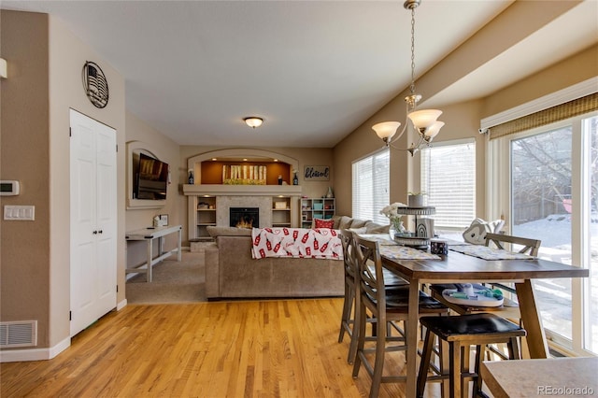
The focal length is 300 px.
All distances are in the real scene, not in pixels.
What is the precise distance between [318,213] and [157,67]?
18.0ft

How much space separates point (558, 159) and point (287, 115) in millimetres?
3622

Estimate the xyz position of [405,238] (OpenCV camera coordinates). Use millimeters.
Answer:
(793, 297, 2238)

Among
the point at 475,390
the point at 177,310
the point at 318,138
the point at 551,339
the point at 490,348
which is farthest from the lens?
the point at 318,138

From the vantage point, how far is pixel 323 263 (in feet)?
12.0

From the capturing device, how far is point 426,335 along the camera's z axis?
5.56 feet

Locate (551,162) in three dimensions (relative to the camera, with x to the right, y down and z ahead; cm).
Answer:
(229, -33, 271)

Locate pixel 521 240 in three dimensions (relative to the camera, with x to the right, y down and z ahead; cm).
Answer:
(147, 27, 197)

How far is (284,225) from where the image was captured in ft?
26.6

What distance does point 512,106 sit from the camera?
2980mm

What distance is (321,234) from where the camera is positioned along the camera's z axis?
367cm

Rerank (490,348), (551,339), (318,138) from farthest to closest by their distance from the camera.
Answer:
1. (318,138)
2. (551,339)
3. (490,348)

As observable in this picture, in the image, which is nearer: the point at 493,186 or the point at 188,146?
the point at 493,186

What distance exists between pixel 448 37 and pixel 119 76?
3.43 metres

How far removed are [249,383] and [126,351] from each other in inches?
44.7

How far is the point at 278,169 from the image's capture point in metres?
8.49

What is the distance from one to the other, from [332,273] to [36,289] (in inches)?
110

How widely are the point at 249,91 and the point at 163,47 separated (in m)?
1.28

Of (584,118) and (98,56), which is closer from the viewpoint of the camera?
(584,118)

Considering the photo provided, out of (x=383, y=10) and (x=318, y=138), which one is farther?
(x=318, y=138)

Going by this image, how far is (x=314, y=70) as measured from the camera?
3.30 metres

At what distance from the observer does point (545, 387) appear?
58cm

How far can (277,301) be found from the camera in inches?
143
